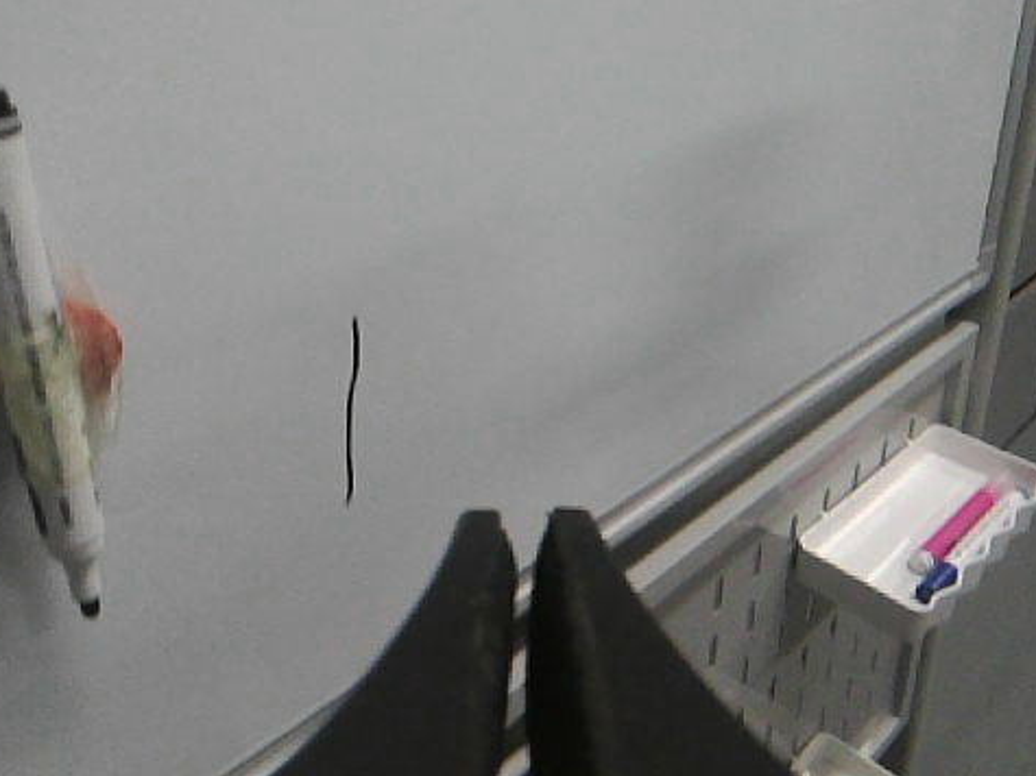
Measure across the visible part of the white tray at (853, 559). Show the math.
Actual span ≈ 9.3 cm
Edges: (870, 480), (981, 576)
Span in pixels = √((981 − 870)² + (576 − 480)²) = 147 px
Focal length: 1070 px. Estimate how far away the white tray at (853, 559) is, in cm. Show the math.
Depth = focal length × actual span / span in pixels = 1070 × 9.3 / 147 = 67.7 cm
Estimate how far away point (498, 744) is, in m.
0.073
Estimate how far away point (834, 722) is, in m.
0.775
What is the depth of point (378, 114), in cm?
30.3
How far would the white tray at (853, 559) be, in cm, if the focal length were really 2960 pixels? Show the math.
Depth = focal length × actual span / span in pixels = 2960 × 9.3 / 147 = 187.3 cm
